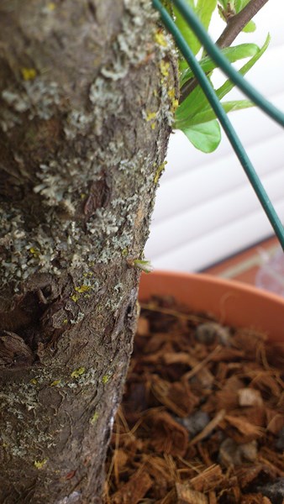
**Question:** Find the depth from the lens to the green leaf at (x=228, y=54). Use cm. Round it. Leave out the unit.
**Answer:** 32

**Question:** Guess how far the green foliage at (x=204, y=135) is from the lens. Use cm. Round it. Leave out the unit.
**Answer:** 33

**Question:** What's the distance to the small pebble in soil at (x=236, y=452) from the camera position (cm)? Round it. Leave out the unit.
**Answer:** 47

